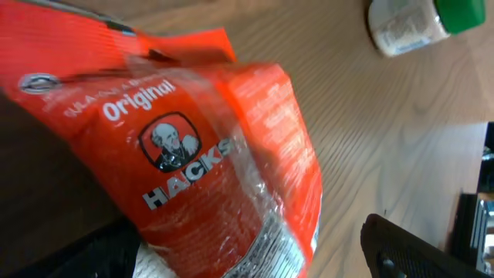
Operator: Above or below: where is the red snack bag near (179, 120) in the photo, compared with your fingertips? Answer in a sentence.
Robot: In the photo, the red snack bag near (179, 120) is above the fingertips.
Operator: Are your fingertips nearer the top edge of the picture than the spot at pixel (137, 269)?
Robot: Yes.
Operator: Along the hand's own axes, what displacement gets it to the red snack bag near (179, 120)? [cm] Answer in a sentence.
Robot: In the tool frame, the offset from the fingertips to the red snack bag near (179, 120) is 2 cm to the left, 4 cm up and 1 cm forward.
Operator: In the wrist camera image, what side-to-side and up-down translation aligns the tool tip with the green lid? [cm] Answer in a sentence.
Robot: Shift it 18 cm to the right and 8 cm up.
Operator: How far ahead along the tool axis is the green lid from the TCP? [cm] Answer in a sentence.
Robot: I'd say 17 cm.
